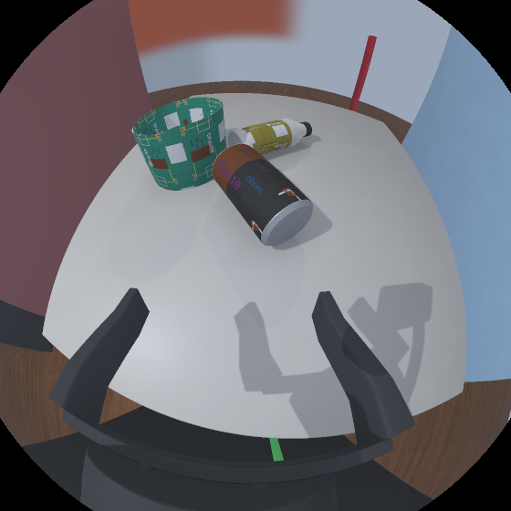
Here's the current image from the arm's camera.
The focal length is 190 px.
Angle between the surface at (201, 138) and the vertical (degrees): 0°
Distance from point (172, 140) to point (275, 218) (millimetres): 154 millimeters
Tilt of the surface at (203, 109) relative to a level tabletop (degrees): 90°
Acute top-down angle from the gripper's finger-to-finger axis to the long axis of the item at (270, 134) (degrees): 33°
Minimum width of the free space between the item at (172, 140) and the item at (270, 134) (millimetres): 5 millimeters
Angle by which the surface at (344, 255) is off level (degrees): 0°
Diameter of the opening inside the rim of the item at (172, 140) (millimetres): 129 millimeters
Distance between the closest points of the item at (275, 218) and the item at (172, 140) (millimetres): 23 millimeters
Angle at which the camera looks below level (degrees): 65°
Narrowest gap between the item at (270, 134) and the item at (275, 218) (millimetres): 20 millimeters
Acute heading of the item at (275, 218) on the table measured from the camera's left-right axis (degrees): 58°
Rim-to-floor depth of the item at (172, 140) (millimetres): 93 millimeters
